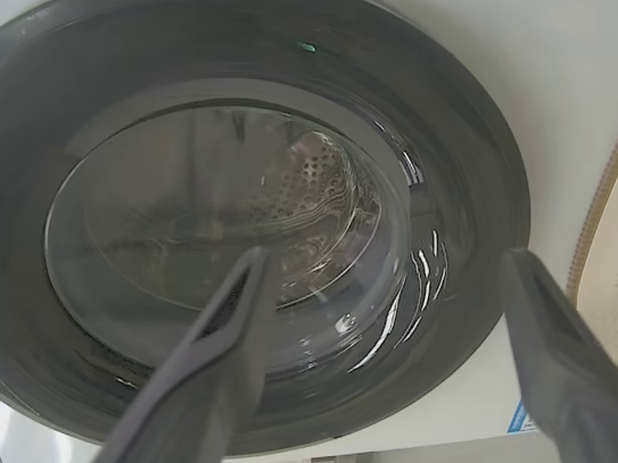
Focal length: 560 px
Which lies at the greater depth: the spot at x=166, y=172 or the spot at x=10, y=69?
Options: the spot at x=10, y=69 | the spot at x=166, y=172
the spot at x=166, y=172
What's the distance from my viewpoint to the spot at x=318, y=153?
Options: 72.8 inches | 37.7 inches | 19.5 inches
19.5 inches
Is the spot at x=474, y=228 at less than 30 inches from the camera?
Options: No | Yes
Yes
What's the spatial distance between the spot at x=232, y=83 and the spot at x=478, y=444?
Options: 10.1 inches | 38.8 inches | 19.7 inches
38.8 inches
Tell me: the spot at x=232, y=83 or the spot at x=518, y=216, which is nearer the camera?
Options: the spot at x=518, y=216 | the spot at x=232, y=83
the spot at x=232, y=83
